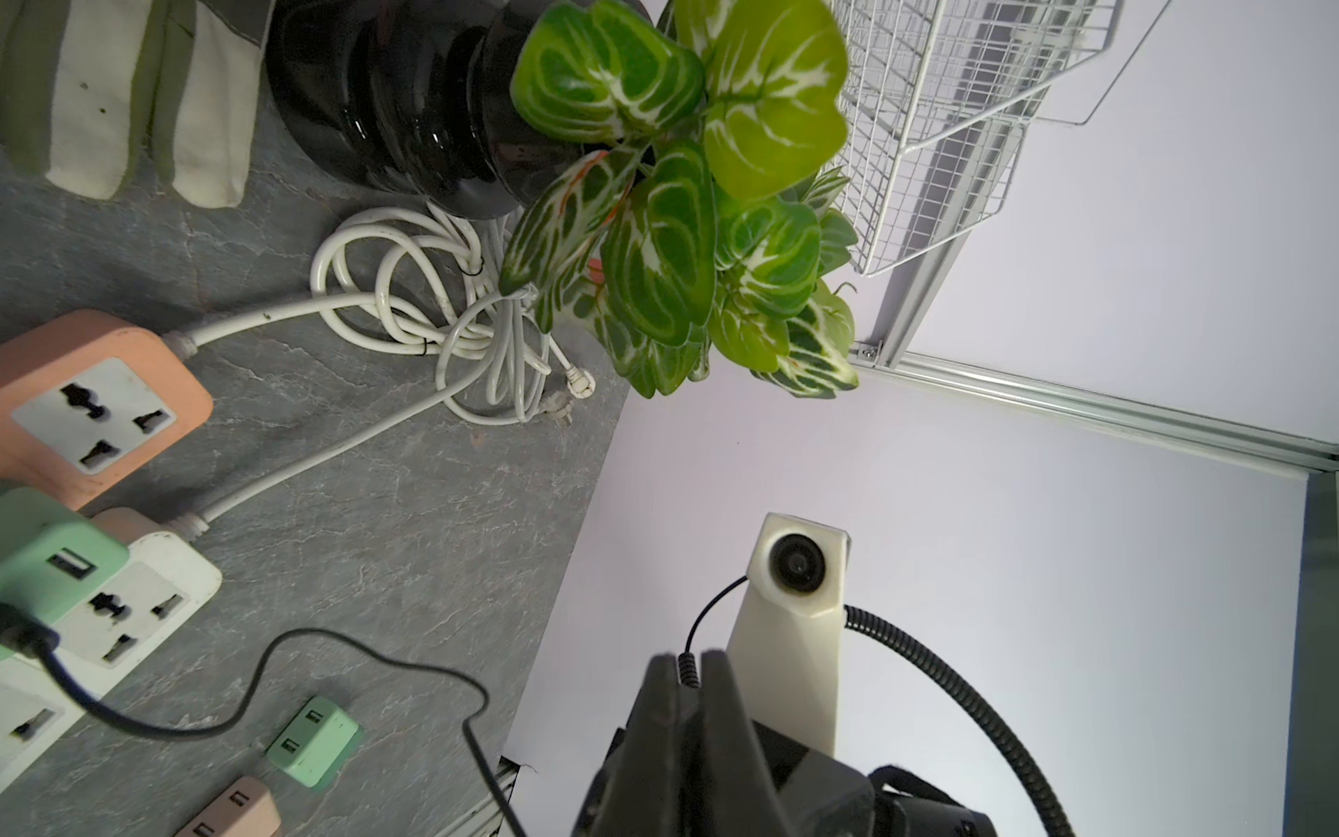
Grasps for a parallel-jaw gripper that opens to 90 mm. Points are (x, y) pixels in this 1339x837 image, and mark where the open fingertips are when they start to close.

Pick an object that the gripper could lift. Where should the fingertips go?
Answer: [[269, 790], [347, 691]]

